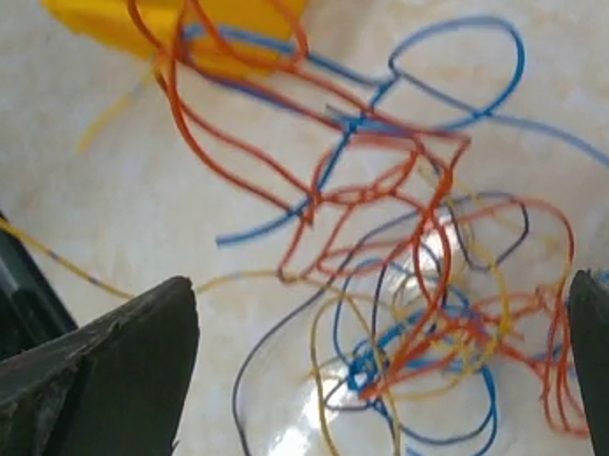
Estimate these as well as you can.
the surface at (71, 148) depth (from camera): 51 centimetres
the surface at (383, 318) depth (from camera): 33 centimetres
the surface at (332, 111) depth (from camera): 39 centimetres
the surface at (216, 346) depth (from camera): 38 centimetres
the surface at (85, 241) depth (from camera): 47 centimetres
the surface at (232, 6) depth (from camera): 38 centimetres
